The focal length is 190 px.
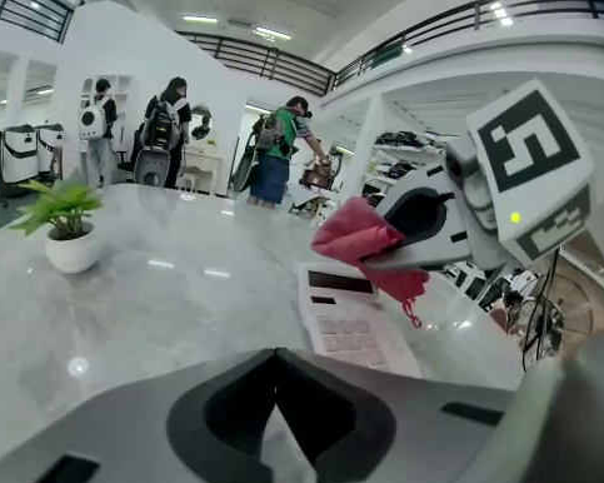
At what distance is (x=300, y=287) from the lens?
20.2cm

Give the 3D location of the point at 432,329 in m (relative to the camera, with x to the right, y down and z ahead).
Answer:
(0.222, 0.140, 0.271)

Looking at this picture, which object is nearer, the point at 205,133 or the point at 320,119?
the point at 205,133

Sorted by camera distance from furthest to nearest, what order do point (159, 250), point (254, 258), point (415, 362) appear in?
1. point (254, 258)
2. point (159, 250)
3. point (415, 362)

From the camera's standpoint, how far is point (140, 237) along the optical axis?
21.7 centimetres

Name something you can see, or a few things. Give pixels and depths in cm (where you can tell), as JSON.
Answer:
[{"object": "potted plant", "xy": [70, 242]}, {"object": "pink calculator", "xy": [348, 320], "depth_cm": 18.6}]

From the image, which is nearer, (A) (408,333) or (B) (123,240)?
(B) (123,240)

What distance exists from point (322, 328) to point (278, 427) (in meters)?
0.092

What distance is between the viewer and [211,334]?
0.440 feet

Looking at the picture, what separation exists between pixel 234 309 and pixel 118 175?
3914 millimetres

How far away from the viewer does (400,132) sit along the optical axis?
85.39 inches

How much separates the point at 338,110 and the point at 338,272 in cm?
464.7

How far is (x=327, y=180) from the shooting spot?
7.402ft

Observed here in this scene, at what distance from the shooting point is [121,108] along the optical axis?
6.418 feet

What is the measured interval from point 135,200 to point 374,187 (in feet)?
10.719

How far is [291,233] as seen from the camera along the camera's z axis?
1.530ft

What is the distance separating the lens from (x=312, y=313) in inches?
6.97

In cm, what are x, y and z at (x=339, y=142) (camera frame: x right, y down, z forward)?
(108.4, -274.6, 499.5)
